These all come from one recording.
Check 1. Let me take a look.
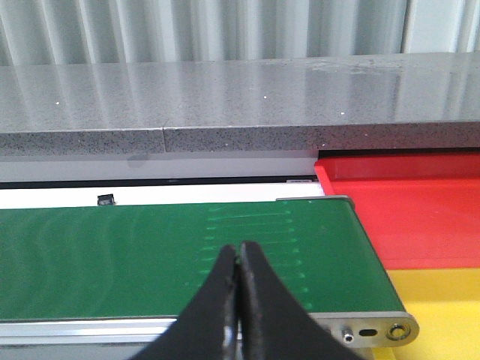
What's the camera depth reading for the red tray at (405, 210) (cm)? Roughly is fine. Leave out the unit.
47

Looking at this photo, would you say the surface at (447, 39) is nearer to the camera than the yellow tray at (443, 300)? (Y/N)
N

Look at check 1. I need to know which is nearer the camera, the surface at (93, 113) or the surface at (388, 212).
surface at (388, 212)

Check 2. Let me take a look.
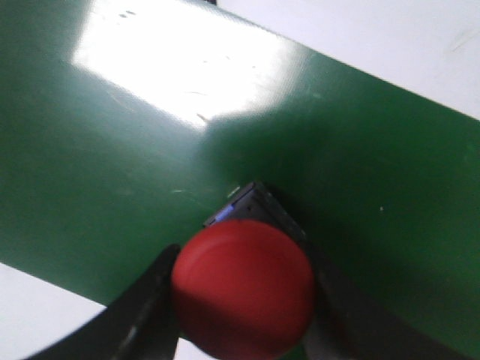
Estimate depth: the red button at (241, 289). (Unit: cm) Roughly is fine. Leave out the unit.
9

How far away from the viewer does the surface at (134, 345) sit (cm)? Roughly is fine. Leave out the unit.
7

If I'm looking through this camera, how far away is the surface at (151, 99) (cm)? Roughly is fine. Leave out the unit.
17

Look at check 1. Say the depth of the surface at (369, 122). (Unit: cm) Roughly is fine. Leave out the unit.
51

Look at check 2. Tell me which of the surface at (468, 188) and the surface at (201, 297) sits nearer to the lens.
surface at (201, 297)

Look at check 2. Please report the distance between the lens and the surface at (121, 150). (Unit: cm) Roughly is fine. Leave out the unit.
17

